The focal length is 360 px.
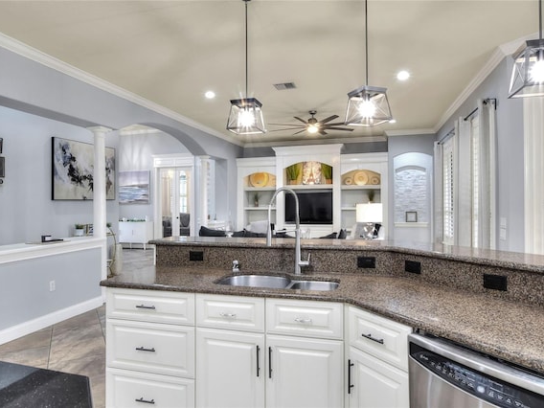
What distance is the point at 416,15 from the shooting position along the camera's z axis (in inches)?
106

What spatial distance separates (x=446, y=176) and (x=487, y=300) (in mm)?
4700

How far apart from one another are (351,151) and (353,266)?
5.87 meters

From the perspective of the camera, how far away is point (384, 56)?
3398mm

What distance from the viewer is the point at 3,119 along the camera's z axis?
4303 millimetres

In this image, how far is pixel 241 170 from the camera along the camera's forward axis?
26.8 ft

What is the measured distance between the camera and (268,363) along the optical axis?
1.76 metres

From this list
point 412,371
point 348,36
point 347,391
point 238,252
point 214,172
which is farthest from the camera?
point 214,172

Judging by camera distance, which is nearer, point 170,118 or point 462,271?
point 462,271

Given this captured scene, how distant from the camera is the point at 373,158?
7.44 meters

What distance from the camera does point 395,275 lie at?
223 centimetres

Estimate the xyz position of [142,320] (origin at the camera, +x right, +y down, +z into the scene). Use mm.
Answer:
(-722, 647, 1973)

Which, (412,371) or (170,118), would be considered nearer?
(412,371)

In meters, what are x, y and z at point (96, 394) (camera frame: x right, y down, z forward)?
(-1.21, 1.31, 2.44)

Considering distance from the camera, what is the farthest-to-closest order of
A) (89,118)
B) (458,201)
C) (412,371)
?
(458,201) > (89,118) > (412,371)

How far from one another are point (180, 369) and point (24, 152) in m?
4.08

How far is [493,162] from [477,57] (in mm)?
1036

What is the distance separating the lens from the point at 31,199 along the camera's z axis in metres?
4.62

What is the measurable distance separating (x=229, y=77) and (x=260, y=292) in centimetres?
288

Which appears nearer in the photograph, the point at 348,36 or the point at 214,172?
the point at 348,36

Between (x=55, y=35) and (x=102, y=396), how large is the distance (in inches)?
114

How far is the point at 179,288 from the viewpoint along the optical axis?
1.92 m

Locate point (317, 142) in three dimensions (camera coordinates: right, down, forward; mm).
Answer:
(1044, -1418, 8162)
